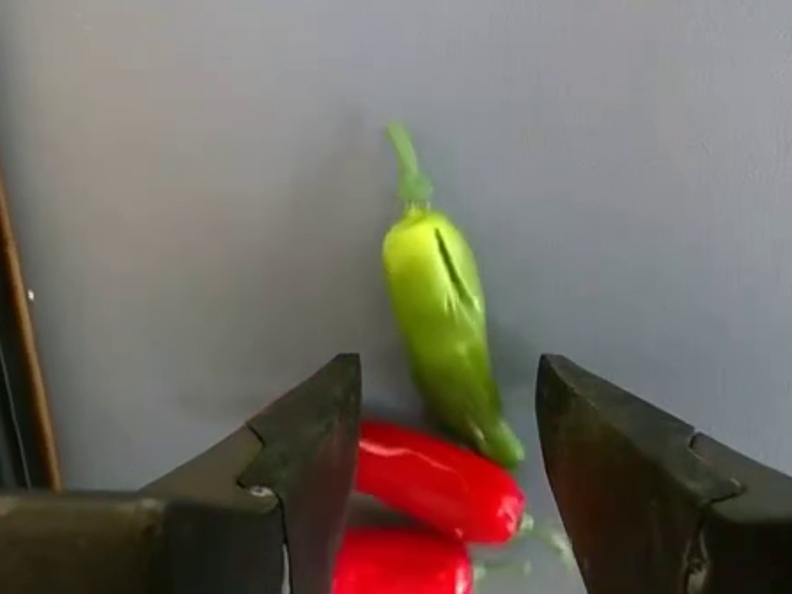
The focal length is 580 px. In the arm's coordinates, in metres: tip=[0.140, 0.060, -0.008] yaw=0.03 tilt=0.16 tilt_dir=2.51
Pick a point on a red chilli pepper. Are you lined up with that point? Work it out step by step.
Red chilli pepper: at (431, 479)
Going straight down, the gripper lands at: (432, 380)
Gap right in the picture ≈ 0.001 m
Gap up in the picture ≈ -0.016 m
Picture right, in the arm's axes = (cos(yaw), sin(yaw)) = (cos(0.03), sin(0.03)) = (1.000, 0.030)
Picture up, in the arm's axes = (-sin(yaw), cos(yaw)) = (-0.030, 1.000)
Move = gap right × picture right + gap up × picture up = 0.001 × (1.000, 0.030) + (-0.016) × (-0.030, 1.000) = (0.001, -0.016) m
New position = tip + move = (0.140, 0.060) + (0.001, -0.016) = (0.141, 0.044) m
Distance to move = √(0.001² + (-0.016)²) = 0.016 m
Lined up (within 0.02 m)? 0.016 < 0.02, so yes
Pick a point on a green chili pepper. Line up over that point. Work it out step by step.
Green chili pepper: at (427, 254)
Going straight down, the gripper lands at: (432, 380)
Gap right in the picture ≈ -0.001 m
Gap up in the picture ≈ 0.025 m
Picture right, in the arm's axes = (cos(yaw), sin(yaw)) = (cos(0.03), sin(0.03)) = (1.000, 0.030)
Picture up, in the arm's axes = (-sin(yaw), cos(yaw)) = (-0.030, 1.000)
Move = gap right × picture right + gap up × picture up = -0.001 × (1.000, 0.030) + 0.025 × (-0.030, 1.000) = (-0.002, 0.025) m
New position = tip + move = (0.140, 0.060) + (-0.002, 0.025) = (0.138, 0.085) m
Distance to move = √((-0.002)² + 0.025²) = 0.025 m
Lined up to begin with (within 0.02 m)? 0.025 ≥ 0.02, so no
